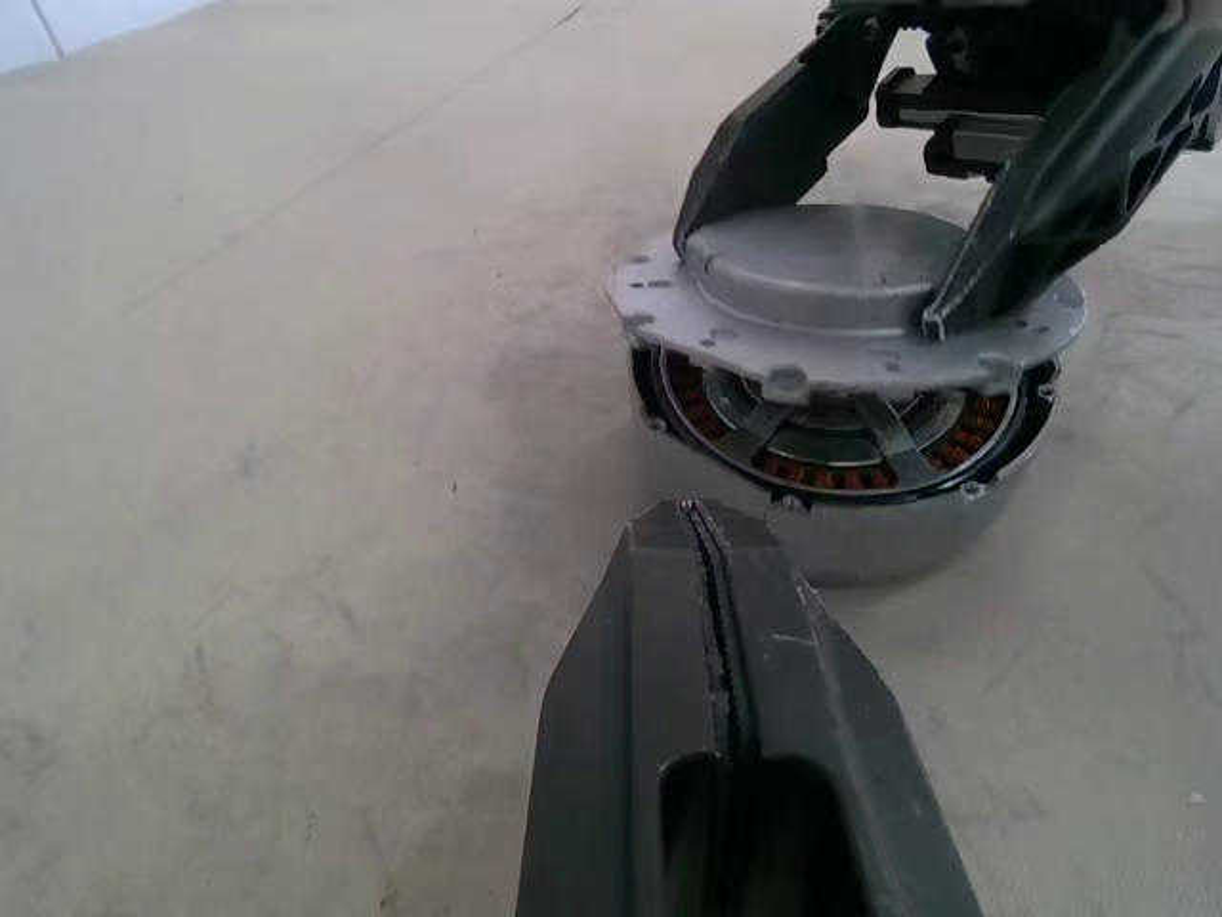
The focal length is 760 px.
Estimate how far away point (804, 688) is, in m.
0.06
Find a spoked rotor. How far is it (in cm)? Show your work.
Location: (841, 423)
Endpoints: (668, 416), (997, 450)
Size in the image = sqrt((997 - 668)**2 + (450 - 416)**2) = 331 px
Physical size ~ 5.8 cm
Distance = focal length * physical size / size in the image = 760 * 5.8 / 331 = 13.3 cm
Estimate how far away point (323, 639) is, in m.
0.13
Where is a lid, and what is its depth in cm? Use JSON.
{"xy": [850, 287], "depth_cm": 12.4}
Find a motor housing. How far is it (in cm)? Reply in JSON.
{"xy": [860, 480], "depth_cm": 12.8}
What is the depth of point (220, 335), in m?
0.22
